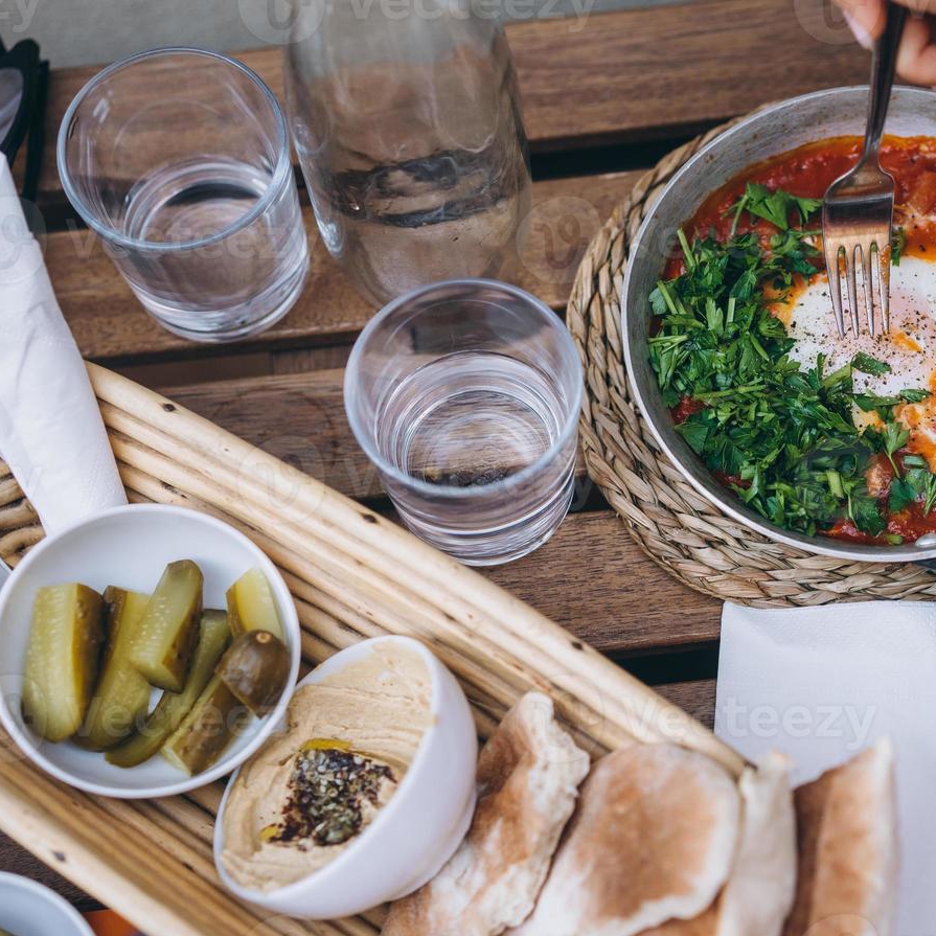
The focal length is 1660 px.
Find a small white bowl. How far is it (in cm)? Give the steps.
Pixel: (131, 569)
Opposite edges: (48, 772), (192, 510)
Apparent size = sqrt((192 - 48)^2 + (772 - 510)^2) = 299 px
True size ≈ 10.3 cm
Depth = focal length * true size / apparent size = 1660 * 10.3 / 299 = 57.2 cm
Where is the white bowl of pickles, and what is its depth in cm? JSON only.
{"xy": [143, 652], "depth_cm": 55.5}
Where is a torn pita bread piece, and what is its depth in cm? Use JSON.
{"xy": [625, 858], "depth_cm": 50.7}
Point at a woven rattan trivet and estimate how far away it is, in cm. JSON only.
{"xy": [794, 567], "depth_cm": 61.0}
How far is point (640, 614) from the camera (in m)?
0.633
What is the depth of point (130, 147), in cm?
66.3
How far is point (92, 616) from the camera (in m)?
0.562
